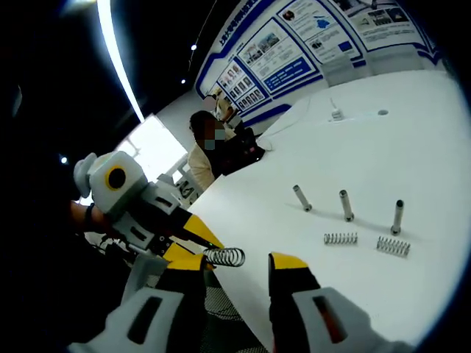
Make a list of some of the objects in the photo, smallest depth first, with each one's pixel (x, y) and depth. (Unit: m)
1. metal pin: [349, 215]; 0.182 m
2. metal pin: [307, 207]; 0.259 m
3. white plug: [337, 114]; 0.395 m

